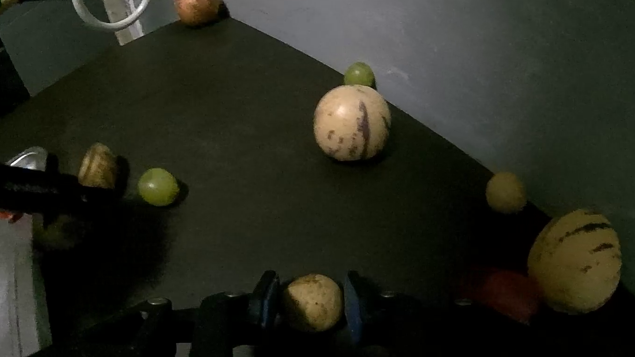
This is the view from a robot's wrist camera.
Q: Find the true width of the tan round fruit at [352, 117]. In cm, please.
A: 4.8
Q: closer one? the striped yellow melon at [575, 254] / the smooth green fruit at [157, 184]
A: striped yellow melon
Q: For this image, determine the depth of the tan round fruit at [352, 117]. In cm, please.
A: 20.5
